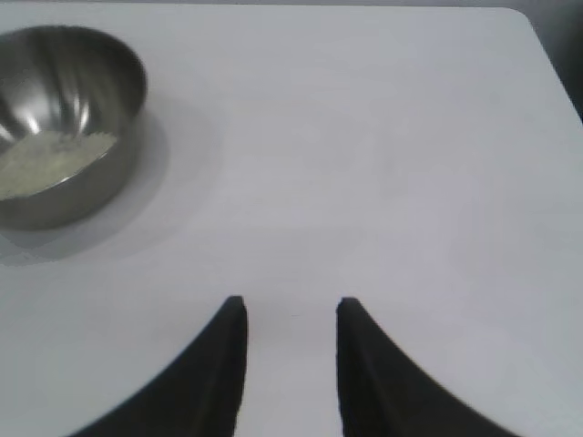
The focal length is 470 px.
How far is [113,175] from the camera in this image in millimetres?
377

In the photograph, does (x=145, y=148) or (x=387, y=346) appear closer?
(x=387, y=346)

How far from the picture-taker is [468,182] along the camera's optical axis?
42.8 centimetres

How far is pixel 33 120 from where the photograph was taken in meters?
0.458

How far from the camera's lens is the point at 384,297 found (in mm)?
357

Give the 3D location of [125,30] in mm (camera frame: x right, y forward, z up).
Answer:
(-214, 595, 226)

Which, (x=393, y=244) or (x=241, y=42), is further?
(x=241, y=42)

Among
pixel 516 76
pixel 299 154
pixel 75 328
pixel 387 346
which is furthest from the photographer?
pixel 516 76

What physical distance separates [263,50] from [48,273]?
34.5 cm

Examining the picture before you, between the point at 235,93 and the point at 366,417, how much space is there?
0.465m

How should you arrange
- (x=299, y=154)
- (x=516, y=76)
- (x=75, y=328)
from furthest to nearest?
1. (x=516, y=76)
2. (x=299, y=154)
3. (x=75, y=328)

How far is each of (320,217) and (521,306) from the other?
0.555 ft

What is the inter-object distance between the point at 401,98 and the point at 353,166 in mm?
114

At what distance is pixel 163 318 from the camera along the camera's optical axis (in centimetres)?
35.0

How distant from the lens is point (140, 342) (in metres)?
0.339

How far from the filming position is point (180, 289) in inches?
14.33

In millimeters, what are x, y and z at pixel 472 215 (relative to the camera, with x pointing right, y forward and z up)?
(153, 404, -6)

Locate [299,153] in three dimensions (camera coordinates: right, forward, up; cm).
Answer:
(0.5, 45.5, 5.4)

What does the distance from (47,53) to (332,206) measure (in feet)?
1.009

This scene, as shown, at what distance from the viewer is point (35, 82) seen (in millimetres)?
455

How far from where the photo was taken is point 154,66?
0.547 m

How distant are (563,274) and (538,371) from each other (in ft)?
0.286

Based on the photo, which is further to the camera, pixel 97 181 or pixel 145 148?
pixel 145 148
